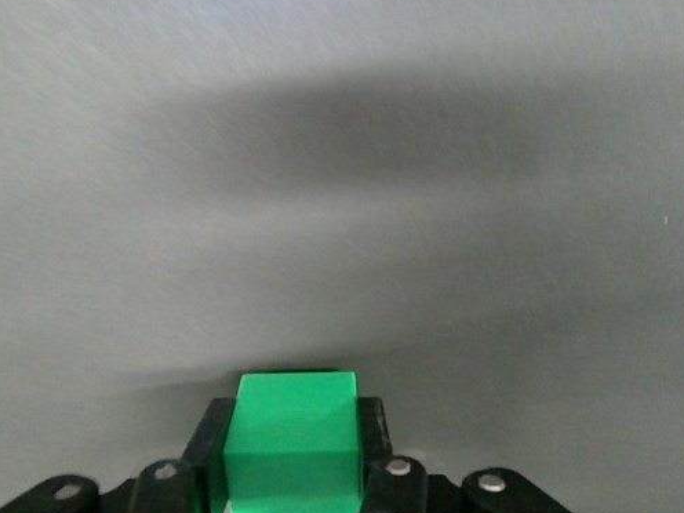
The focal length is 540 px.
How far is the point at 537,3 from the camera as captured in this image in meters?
0.133

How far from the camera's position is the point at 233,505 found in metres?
0.139

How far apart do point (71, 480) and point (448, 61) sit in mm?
132

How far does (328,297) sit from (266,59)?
0.223 feet

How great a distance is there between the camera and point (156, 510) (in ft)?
0.334

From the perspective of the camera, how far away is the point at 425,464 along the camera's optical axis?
180mm

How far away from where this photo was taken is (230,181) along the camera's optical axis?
14.5cm

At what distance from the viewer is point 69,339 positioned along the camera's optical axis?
0.160 m

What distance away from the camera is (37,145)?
14.0 cm

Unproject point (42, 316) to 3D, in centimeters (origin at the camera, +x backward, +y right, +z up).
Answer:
(-15.7, -8.9, -1.8)

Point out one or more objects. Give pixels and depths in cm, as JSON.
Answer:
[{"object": "green cube", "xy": [293, 461], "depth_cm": 13.6}]

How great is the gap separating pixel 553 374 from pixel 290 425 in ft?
0.278

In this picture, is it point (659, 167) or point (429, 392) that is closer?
point (659, 167)

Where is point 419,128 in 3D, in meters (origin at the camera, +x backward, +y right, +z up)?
(-0.142, 0.021, 0.034)

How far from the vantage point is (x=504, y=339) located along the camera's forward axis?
0.540ft

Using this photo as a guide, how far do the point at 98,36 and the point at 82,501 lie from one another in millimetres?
108

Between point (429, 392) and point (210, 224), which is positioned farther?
point (429, 392)
